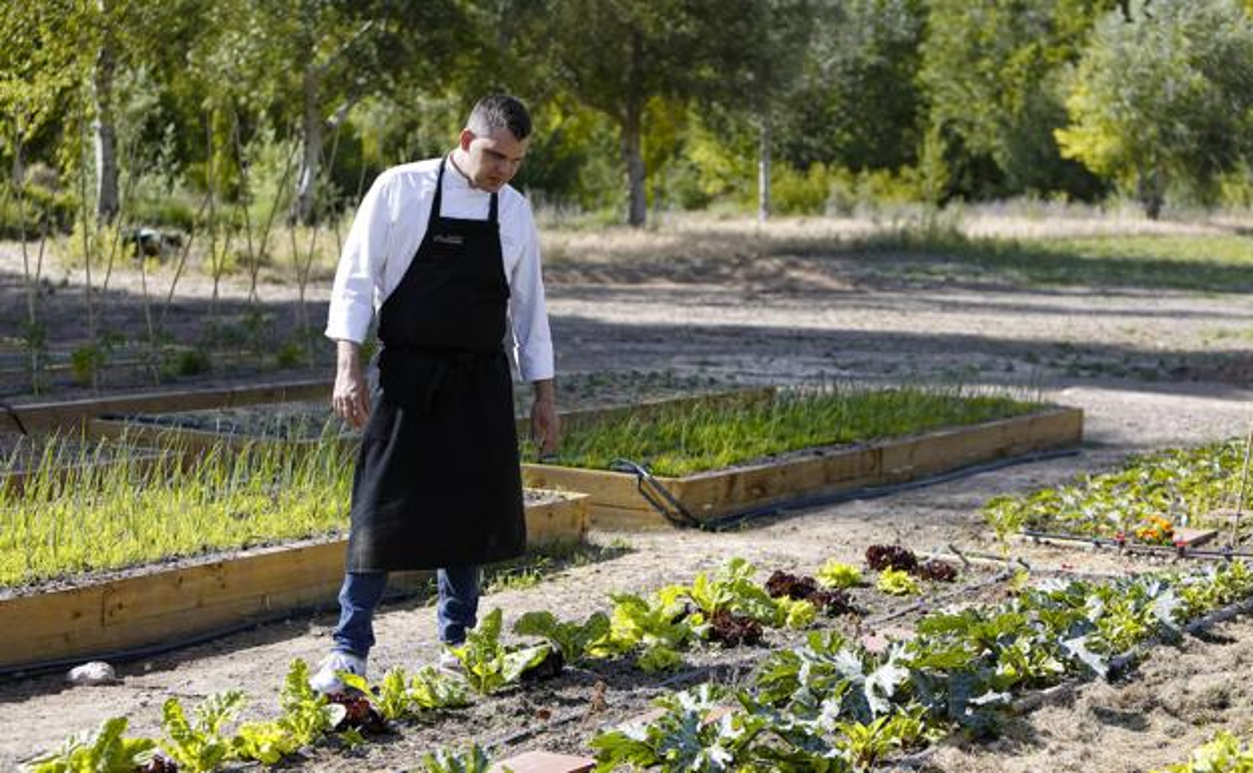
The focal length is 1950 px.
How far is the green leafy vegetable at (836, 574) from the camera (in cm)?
731.2
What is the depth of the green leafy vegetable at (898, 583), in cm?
730.1
